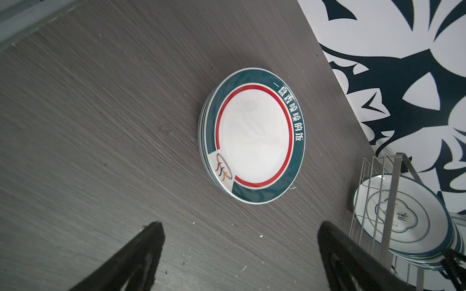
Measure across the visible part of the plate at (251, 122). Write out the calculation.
Real size ≈ 19.4 cm
Opposite edges: (251, 68), (251, 203)
Apparent size = 203 - 68 = 135 px
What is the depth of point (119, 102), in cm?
20.3
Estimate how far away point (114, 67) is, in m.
0.202
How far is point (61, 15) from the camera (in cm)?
17.8
